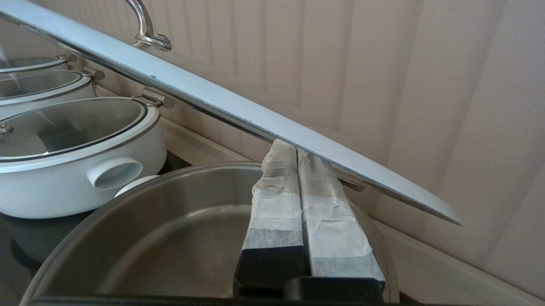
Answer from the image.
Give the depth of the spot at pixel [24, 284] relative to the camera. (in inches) 13.2 inches
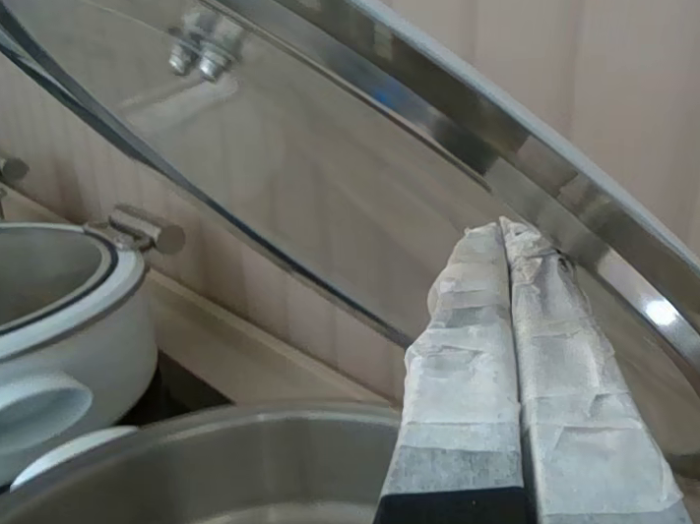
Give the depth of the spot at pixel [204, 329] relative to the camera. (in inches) 27.6 inches
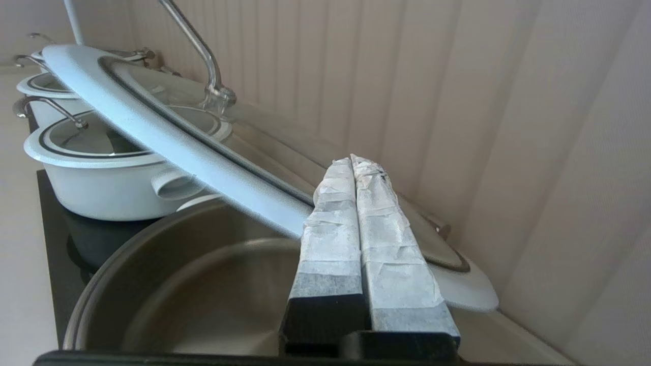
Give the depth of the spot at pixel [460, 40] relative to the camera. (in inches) 13.1 inches
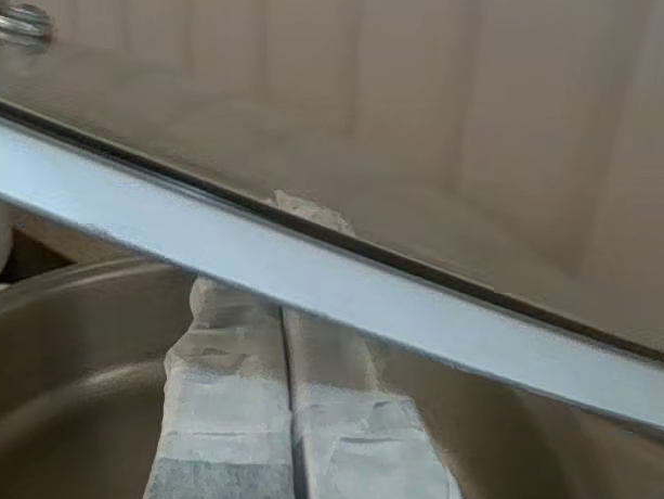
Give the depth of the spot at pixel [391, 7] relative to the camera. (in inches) 15.3 inches
